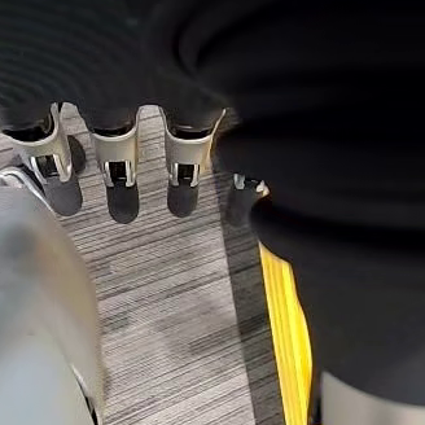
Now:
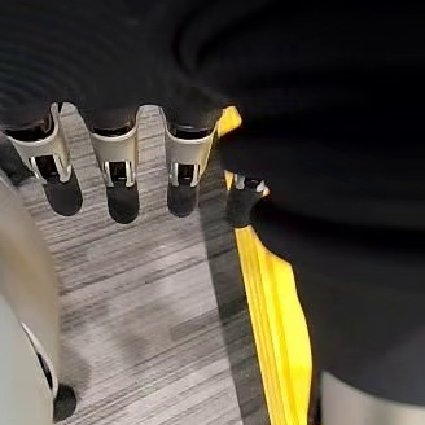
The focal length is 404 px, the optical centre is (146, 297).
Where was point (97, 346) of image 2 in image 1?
[117, 358]
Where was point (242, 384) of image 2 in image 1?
[260, 401]
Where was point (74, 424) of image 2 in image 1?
out of view
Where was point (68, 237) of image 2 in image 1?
[92, 250]
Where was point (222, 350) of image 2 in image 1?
[241, 366]
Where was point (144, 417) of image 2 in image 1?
out of view
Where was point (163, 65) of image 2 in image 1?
on the gripper
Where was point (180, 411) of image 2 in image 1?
out of view
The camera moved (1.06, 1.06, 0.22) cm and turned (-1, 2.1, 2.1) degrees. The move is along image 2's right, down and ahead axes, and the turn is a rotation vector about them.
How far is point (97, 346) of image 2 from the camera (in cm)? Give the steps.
Same point in image 1: (117, 358)
Lens distortion: small
With the camera's turn undone = (117, 358) rotated by (1, -2.1, -2.1) degrees = (104, 352)
Parallax in x = 104 - 97 = 7 px, too small to triangulate
Depth ≈ 67.1 cm
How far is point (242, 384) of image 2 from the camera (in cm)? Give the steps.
Same point in image 1: (260, 401)
Lens distortion: small
With the camera's turn undone = (260, 401) rotated by (1, -2.1, -2.1) degrees = (247, 389)
Parallax in x = 247 - 242 = 5 px, too small to triangulate
Depth ≈ 80.8 cm
